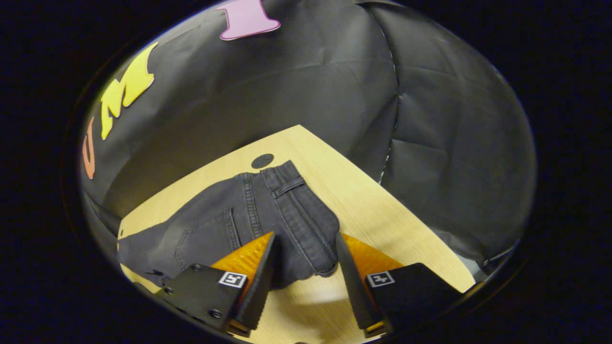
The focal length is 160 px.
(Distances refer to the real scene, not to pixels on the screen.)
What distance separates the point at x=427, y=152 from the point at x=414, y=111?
A string stretched from the point at x=427, y=152 to the point at x=414, y=111 would measure 20.5 cm.

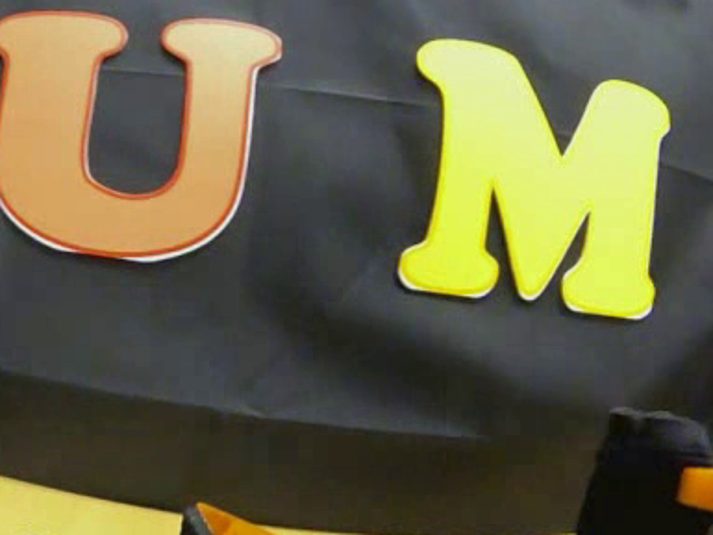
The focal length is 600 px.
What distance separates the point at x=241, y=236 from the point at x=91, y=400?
A string stretched from the point at x=241, y=236 to the point at x=91, y=400 would measure 25.3 cm.

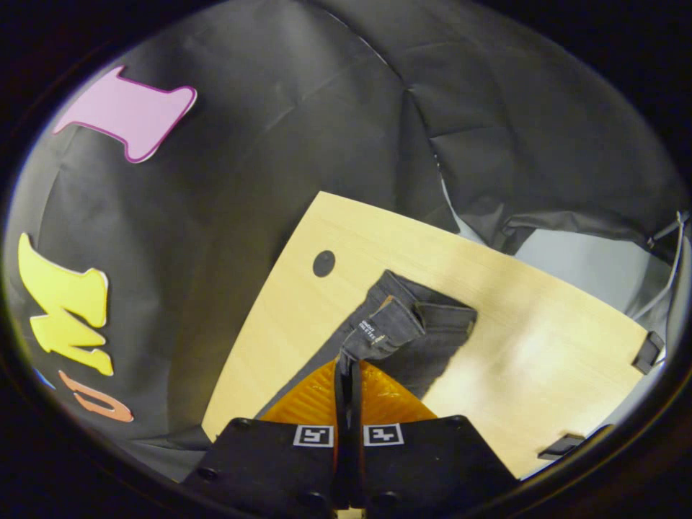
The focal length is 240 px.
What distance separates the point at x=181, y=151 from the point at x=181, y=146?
A string stretched from the point at x=181, y=151 to the point at x=181, y=146 would measure 1.0 cm.

